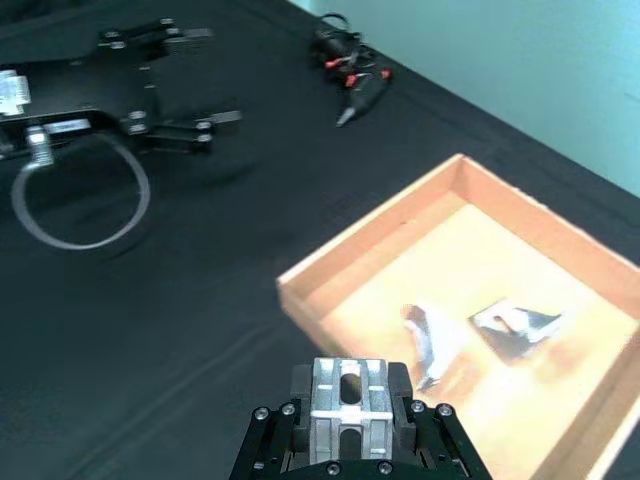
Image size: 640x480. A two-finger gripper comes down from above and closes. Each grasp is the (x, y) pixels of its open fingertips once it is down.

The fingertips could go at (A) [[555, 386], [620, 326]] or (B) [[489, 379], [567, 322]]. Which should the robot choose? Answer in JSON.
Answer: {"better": "B", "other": "misses"}

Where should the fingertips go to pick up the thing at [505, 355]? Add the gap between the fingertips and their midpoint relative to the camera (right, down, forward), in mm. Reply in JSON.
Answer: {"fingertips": [[478, 342], [540, 310]], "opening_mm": 57, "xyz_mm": [134, 60, 274]}

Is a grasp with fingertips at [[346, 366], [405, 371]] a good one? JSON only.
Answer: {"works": false, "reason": "misses"}

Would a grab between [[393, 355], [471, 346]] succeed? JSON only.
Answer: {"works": true}

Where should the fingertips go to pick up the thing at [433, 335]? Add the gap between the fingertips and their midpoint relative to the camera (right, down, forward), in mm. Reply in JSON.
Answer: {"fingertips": [[403, 350], [462, 348]], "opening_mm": 41, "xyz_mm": [77, 74, 267]}

